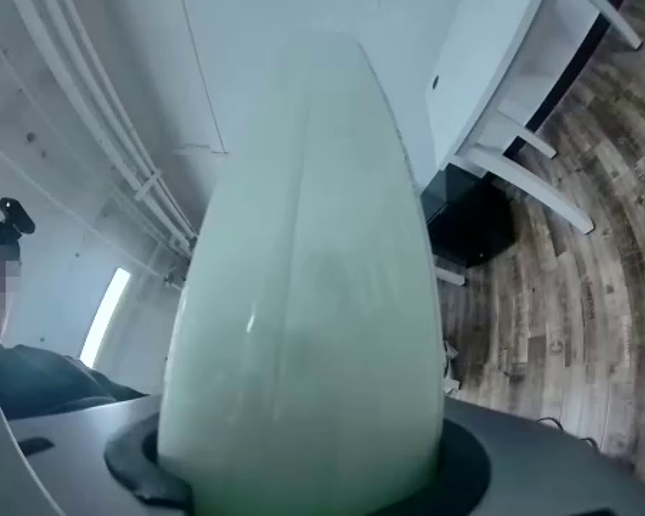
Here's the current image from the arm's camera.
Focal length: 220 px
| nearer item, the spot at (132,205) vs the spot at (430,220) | The spot at (430,220) |
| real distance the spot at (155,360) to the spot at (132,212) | 2.31 m |
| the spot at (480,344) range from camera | 1.08 m |
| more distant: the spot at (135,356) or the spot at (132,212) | The spot at (135,356) |
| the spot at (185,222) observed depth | 2.16 m |
